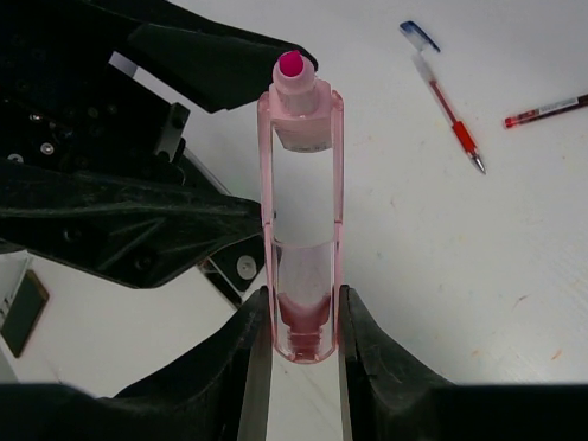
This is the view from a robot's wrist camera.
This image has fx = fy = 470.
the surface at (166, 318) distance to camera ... 67.3 cm
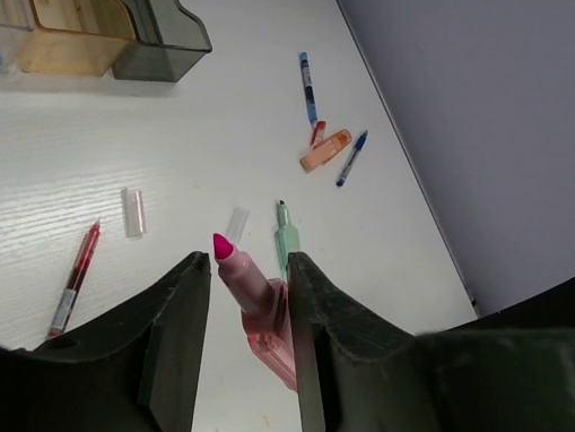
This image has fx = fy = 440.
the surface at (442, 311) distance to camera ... 66.8 cm
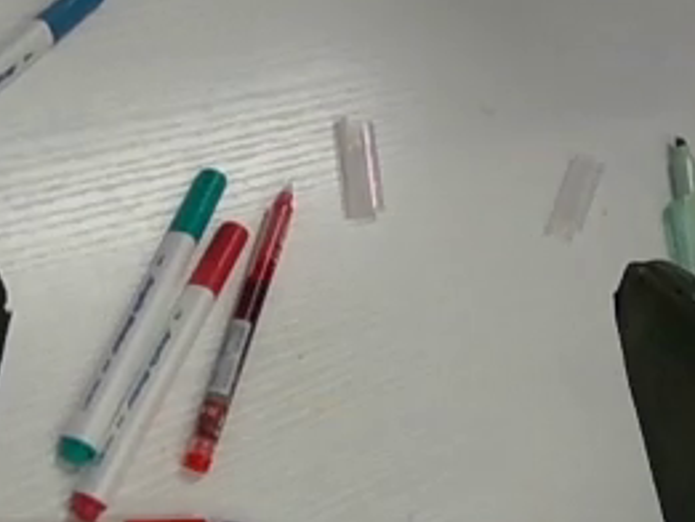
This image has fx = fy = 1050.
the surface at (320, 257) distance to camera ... 43.0 cm
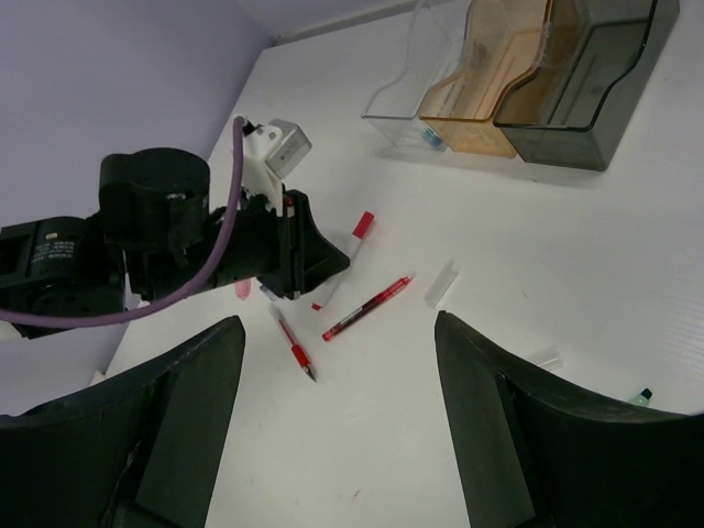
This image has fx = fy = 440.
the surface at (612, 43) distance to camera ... 37.5 cm
